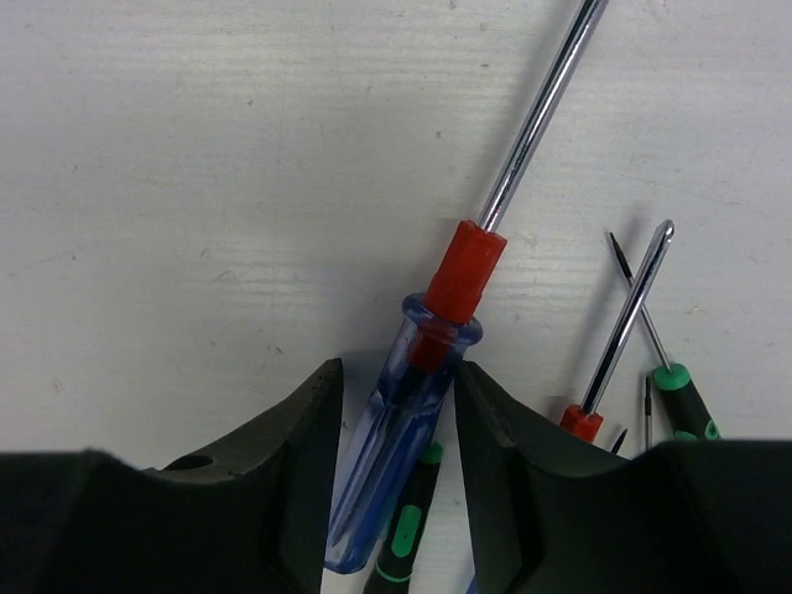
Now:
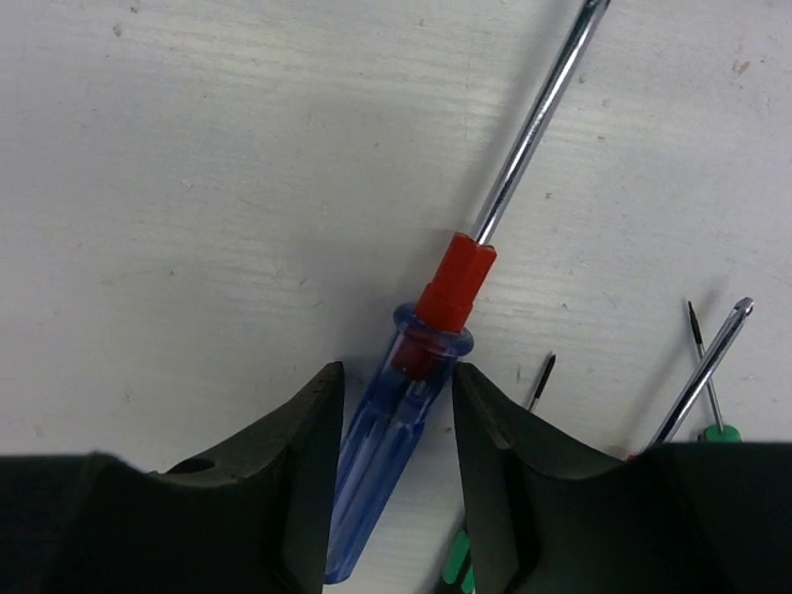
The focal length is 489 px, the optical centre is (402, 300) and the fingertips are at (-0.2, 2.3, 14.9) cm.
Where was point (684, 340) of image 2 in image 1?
[616, 276]
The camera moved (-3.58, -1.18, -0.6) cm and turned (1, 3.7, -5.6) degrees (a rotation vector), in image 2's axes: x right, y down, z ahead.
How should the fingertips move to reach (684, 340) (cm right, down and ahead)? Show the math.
In image 1: (616, 276)
Lens distortion: small
Without the rotation = (616, 276) rotated by (-1, -3.7, 5.6) degrees = (580, 304)
Disparity in x = 580 - 684 = -104 px
Pixels from centre = 580 - 402 = 178 px
Depth = (focal length * move right - pixels from centre * move ahead) / disparity = (489 * (-3.58) - 178 * (-0.6)) / (-104) = (-1750.62 - (-106.8)) / (-104) = -1643.82 / (-104) = 15.8 cm
Right of the camera ~ 9.3 cm
Down from the camera ~ 1.3 cm
From the fingertips = (right, down, depth) - fingertips = (9.3, 1.3, 15.8) - (-0.2, 2.3, 14.9) = (9.5, -1.0, 0.9) cm
Would closing now pinch that exact spot? no
